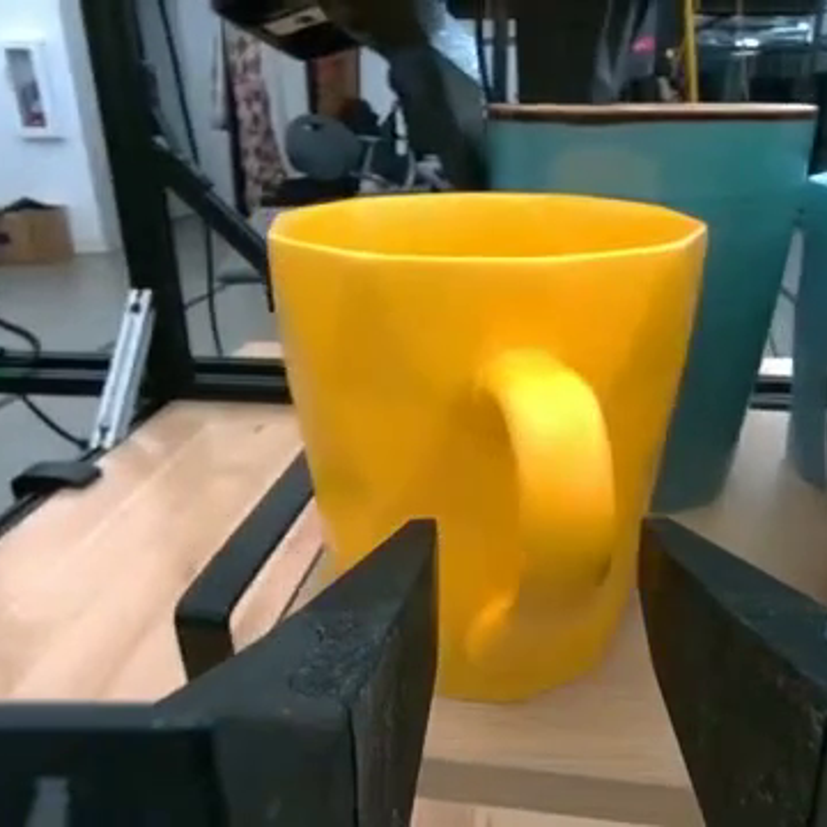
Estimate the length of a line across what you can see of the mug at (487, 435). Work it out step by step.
Physical size ~ 11.7 cm
Edges: (487, 194), (487, 699)
Apparent size = 699 - 194 = 505 px
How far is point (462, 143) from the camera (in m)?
0.23
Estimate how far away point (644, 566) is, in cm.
10.4
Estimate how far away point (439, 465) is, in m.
0.13
